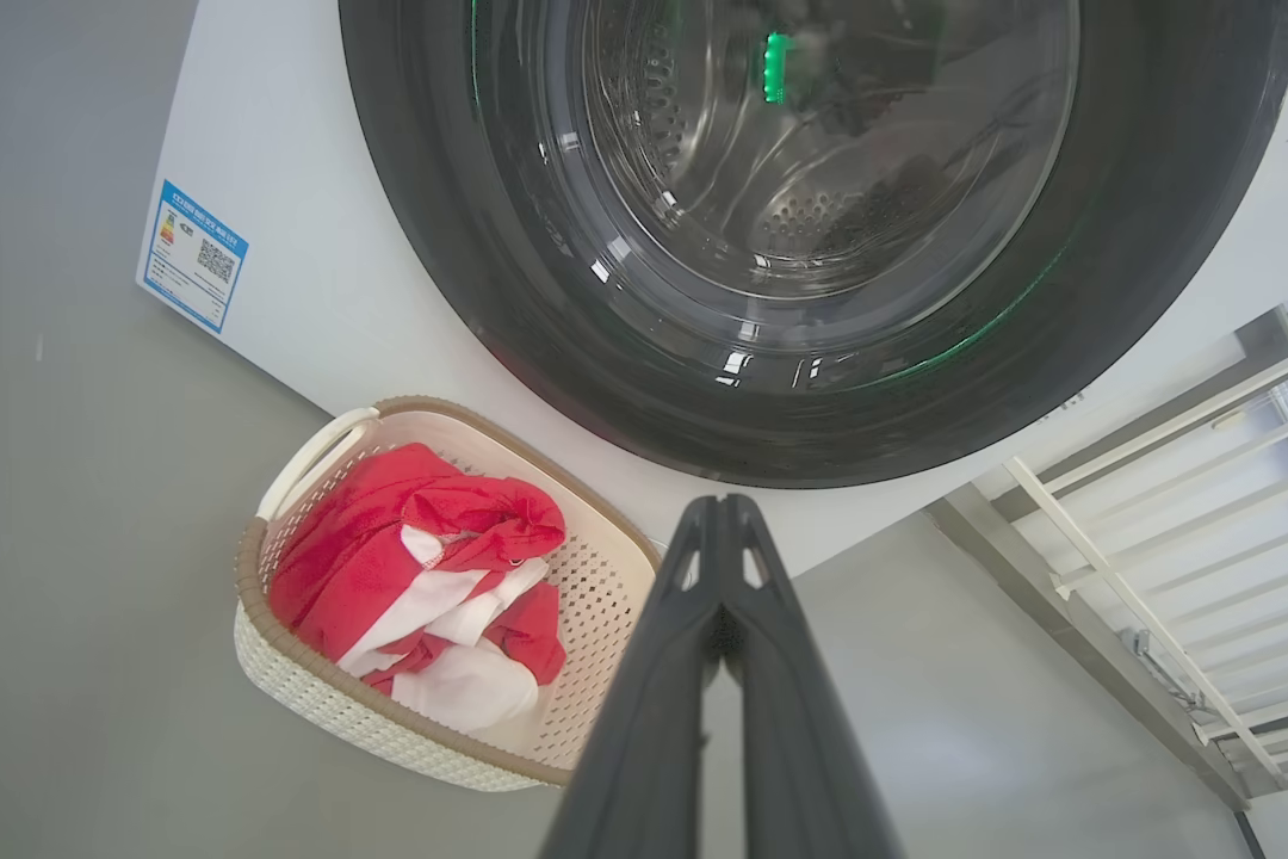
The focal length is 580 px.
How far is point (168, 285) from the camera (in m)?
0.458
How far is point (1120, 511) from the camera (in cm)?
166.6
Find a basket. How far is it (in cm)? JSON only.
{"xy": [594, 586], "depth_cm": 56.8}
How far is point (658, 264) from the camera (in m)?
0.422
